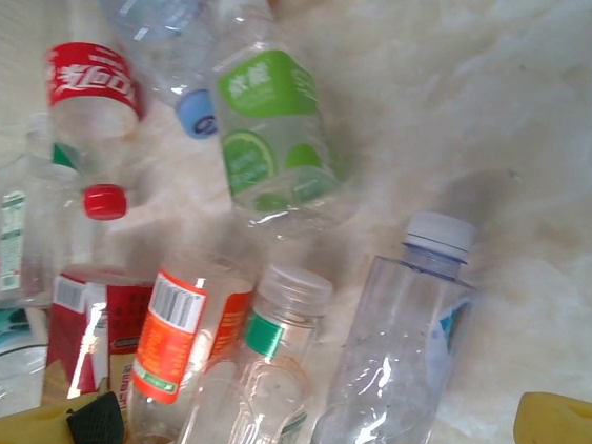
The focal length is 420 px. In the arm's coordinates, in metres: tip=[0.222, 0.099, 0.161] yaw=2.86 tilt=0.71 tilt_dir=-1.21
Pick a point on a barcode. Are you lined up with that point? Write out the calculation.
Barcode: pixel (177, 302)
Going straight down, the gripper lands at: (431, 350)
Gap right in the image: about -0.134 m
Gap up in the image: about 0.024 m
Image right, in the arm's axes = (cos(yaw), sin(yaw)) = (cos(2.86), sin(2.86)) = (-0.961, 0.278)
Image up, in the arm's axes = (-sin(yaw), cos(yaw)) = (-0.278, -0.961)
Move = gap right * image right + gap up * image up = -0.134 * (-0.961, 0.278) + 0.024 * (-0.278, -0.961) = (0.122, -0.060) m
Target = tip + move = (0.222, 0.099) + (0.122, -0.060) = (0.344, 0.039) m
Length of the move = sqrt(0.122^2 + (-0.060)^2) = 0.136 m
Lined up (within 0.02 m)? 0.136 >= 0.02, so no
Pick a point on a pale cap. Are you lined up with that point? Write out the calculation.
Pale cap: pixel (440, 234)
Going straight down, the gripper lands at: (431, 350)
Gap right in the image: about 0.009 m
Gap up in the image: about 0.056 m
Image right, in the arm's axes = (cos(yaw), sin(yaw)) = (cos(2.86), sin(2.86)) = (-0.961, 0.278)
Image up, in the arm's axes = (-sin(yaw), cos(yaw)) = (-0.278, -0.961)
Move = gap right * image right + gap up * image up = 0.009 * (-0.961, 0.278) + 0.056 * (-0.278, -0.961) = (-0.024, -0.051) m
Target = tip + move = (0.222, 0.099) + (-0.024, -0.051) = (0.198, 0.048) m
Length of the move = sqrt((-0.024)^2 + (-0.051)^2) = 0.056 m
Lined up (within 0.02 m)? 0.056 >= 0.02, so no
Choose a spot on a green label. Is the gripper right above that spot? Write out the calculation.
Green label: pixel (268, 127)
Going straight down, the gripper lands at: (431, 350)
Gap right in the image: about -0.075 m
Gap up in the image: about 0.117 m
Image right, in the arm's axes = (cos(yaw), sin(yaw)) = (cos(2.86), sin(2.86)) = (-0.961, 0.278)
Image up, in the arm's axes = (-sin(yaw), cos(yaw)) = (-0.278, -0.961)
Move = gap right * image right + gap up * image up = -0.075 * (-0.961, 0.278) + 0.117 * (-0.278, -0.961) = (0.040, -0.133) m
Target = tip + move = (0.222, 0.099) + (0.040, -0.133) = (0.262, -0.034) m
Length of the move = sqrt(0.040^2 + (-0.133)^2) = 0.139 m
Lined up (within 0.02 m)? 0.139 >= 0.02, so no
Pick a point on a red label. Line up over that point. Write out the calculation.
Red label: pixel (89, 80)
Going straight down, the gripper lands at: (431, 350)
Gap right in the image: about -0.232 m
Gap up in the image: about 0.185 m
Image right, in the arm's axes = (cos(yaw), sin(yaw)) = (cos(2.86), sin(2.86)) = (-0.961, 0.278)
Image up, in the arm's axes = (-sin(yaw), cos(yaw)) = (-0.278, -0.961)
Move = gap right * image right + gap up * image up = -0.232 * (-0.961, 0.278) + 0.185 * (-0.278, -0.961) = (0.172, -0.242) m
Target = tip + move = (0.222, 0.099) + (0.172, -0.242) = (0.394, -0.143) m
Length of the move = sqrt(0.172^2 + (-0.242)^2) = 0.297 m
Lined up already (within 0.02 m)? 0.297 >= 0.02, so no
